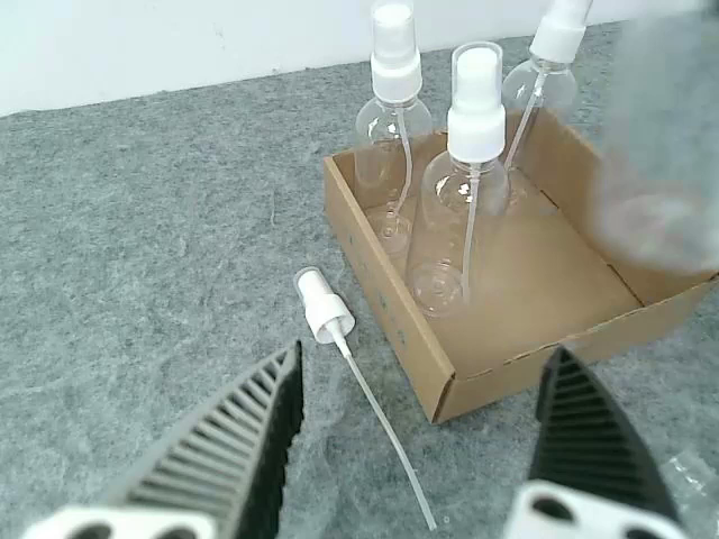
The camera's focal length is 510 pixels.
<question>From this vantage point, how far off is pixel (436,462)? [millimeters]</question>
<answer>Roughly 220 mm.</answer>
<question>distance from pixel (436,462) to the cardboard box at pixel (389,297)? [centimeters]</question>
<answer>The distance is about 7.4 cm.</answer>
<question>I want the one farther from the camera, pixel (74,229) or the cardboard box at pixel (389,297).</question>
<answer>My answer is pixel (74,229).</answer>
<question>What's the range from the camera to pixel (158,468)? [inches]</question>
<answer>That's 3.2 in.</answer>
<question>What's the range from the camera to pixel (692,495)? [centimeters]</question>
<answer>Its depth is about 21.1 cm.</answer>
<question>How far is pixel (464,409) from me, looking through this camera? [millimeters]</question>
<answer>The depth is 225 mm.</answer>
